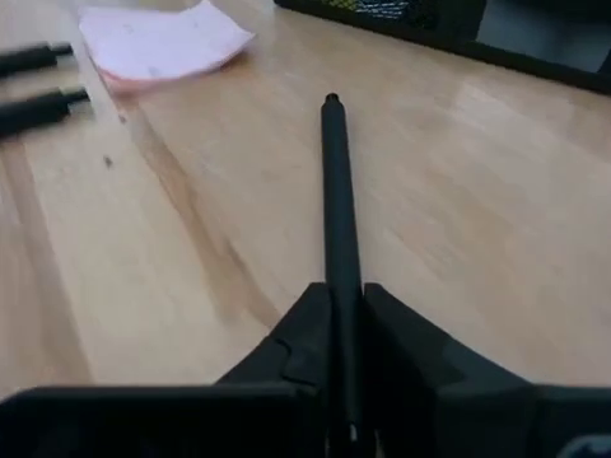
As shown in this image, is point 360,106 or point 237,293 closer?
point 237,293

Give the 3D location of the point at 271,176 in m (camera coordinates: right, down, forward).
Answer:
(-0.011, -0.017, 0.131)

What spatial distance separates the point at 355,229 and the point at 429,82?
9.5cm

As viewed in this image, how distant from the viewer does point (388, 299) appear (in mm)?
93

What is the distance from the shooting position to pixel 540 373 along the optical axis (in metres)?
0.098

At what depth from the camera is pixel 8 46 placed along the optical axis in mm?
183

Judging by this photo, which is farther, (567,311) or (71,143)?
(71,143)

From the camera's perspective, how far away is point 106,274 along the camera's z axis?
0.104 m

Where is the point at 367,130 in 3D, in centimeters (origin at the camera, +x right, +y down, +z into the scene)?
(2.3, -3.6, 15.2)

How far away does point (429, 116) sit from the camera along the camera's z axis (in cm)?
16.0

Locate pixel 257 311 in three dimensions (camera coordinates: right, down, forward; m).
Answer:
(-0.012, 0.020, 0.101)

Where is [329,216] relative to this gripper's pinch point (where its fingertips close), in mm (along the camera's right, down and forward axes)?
(-3, -22, 6)

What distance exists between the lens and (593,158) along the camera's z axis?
15.1 centimetres

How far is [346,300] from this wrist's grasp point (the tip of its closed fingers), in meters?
0.012

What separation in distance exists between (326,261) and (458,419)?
61 millimetres

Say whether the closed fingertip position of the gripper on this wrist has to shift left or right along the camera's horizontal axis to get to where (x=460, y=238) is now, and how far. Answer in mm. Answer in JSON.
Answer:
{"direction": "right", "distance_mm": 35}

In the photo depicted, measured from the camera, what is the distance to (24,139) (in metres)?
0.137

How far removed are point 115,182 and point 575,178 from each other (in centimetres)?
15.4

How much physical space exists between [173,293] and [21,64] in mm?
135

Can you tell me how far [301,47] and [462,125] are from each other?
0.267ft

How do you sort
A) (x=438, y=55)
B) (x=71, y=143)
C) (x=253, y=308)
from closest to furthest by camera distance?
(x=253, y=308) < (x=71, y=143) < (x=438, y=55)

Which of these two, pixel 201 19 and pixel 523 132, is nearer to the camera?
pixel 523 132

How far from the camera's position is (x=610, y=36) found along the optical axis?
18.6cm

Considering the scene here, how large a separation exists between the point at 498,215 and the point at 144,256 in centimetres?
10.6

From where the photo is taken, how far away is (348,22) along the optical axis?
0.217 meters

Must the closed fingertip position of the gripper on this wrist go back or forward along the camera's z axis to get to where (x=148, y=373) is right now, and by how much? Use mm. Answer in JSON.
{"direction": "back", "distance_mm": 20}

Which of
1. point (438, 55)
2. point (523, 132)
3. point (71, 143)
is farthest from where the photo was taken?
point (438, 55)
